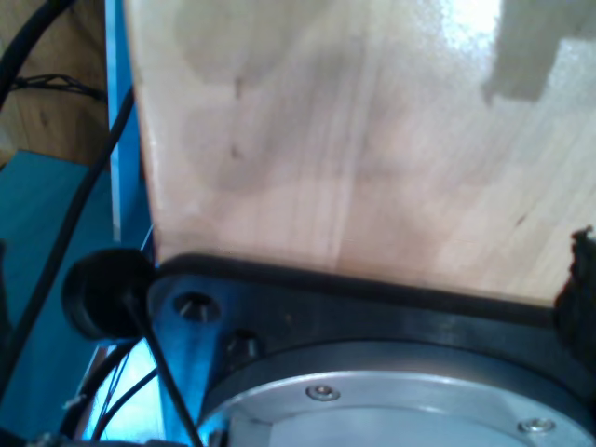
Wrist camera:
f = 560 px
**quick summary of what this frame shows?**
A pale, glossy wooden surface with a black plate and a silver round part with screws at its edge, plus black cables and blue surfaces on the left.

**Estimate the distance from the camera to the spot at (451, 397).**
The spot at (451, 397) has a depth from the camera of 13.7 cm.

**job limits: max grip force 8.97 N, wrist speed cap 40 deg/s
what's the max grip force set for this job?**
8.97 N

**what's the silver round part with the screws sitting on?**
a black plate

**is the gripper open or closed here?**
can't tell, the jaws aren't clearly visible

